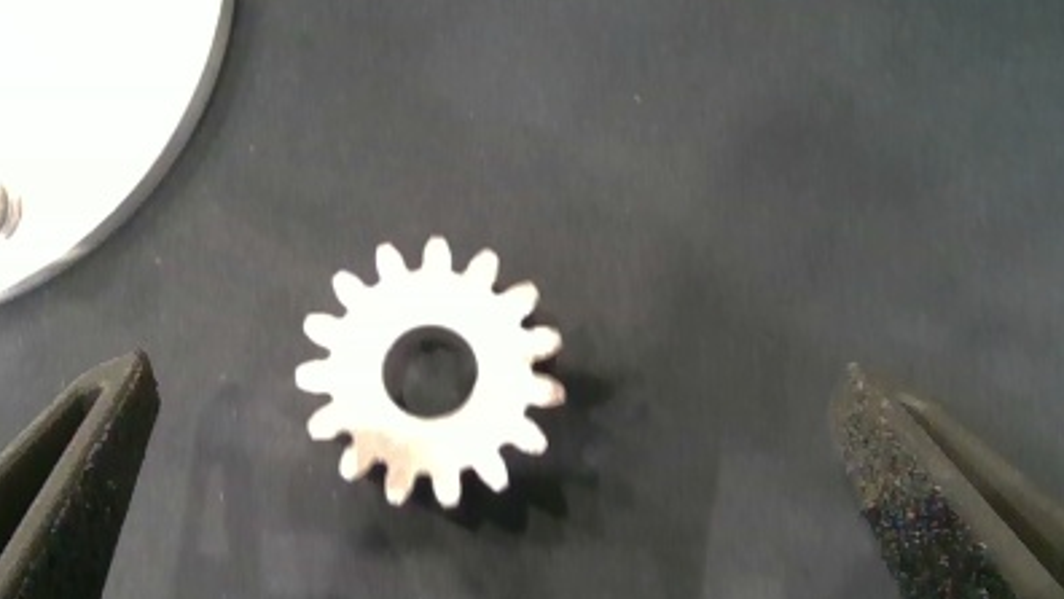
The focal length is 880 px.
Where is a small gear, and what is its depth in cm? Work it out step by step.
Position in the image: (431, 299)
Edges: (423, 254), (435, 498)
Size in pixels = sqrt((435 - 423)^2 + (498 - 254)^2) = 244 px
Actual size: about 3.9 cm
Distance = focal length * actual size / size in pixels = 880 * 3.9 / 244 = 14.1 cm
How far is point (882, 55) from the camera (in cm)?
16.6
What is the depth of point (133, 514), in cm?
16.4
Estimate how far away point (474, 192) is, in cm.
16.6
